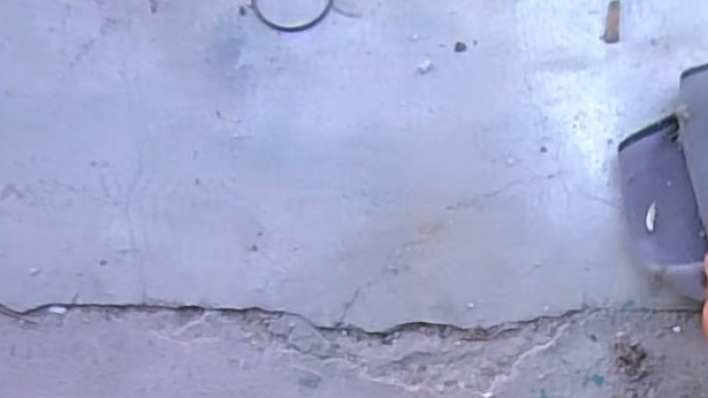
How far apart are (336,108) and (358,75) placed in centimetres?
3.8

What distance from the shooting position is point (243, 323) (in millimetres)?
595

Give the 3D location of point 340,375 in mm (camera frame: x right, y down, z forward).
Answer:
(-12, 157, 576)

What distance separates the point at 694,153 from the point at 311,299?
0.351 metres

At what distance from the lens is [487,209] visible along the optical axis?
578 mm

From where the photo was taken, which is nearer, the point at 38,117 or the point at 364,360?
the point at 364,360

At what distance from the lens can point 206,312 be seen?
1.976 feet

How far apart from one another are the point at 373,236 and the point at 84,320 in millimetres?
271

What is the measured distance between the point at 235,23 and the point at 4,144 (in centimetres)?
24.2

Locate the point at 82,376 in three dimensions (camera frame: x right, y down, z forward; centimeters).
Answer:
(-24.3, 16.2, 60.9)

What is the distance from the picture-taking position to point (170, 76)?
648 millimetres

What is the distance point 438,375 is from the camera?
56.6 centimetres

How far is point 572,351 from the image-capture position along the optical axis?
549 mm

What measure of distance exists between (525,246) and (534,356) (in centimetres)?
9.6

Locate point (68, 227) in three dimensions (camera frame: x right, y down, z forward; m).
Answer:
(-0.259, 0.027, 0.629)

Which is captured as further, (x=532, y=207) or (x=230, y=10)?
(x=230, y=10)

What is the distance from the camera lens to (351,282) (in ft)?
1.915

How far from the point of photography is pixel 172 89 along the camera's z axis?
64.5cm

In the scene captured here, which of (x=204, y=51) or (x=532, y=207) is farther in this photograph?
(x=204, y=51)

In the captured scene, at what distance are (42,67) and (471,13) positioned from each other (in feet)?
1.340

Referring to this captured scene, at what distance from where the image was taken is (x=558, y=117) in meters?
0.584
